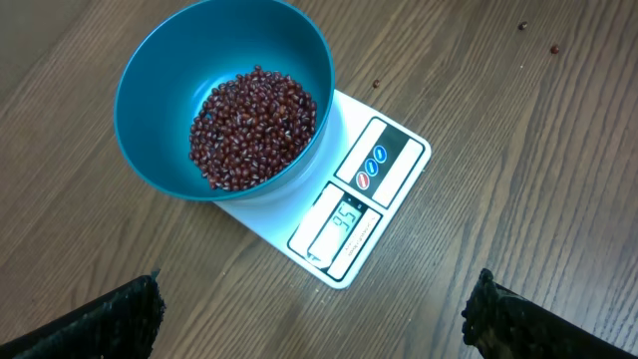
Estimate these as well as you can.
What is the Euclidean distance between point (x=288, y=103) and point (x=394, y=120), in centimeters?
My estimate is 10.7 centimeters.

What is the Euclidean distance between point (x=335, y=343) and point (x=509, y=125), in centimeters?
My estimate is 24.8 centimeters.

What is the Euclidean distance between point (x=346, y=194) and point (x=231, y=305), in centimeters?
My estimate is 14.1 centimeters.

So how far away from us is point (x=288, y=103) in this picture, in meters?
Somewhere near 0.273 meters.

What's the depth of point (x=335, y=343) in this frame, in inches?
The depth is 10.5 inches.

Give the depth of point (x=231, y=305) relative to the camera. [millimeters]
Close to 286 millimeters.

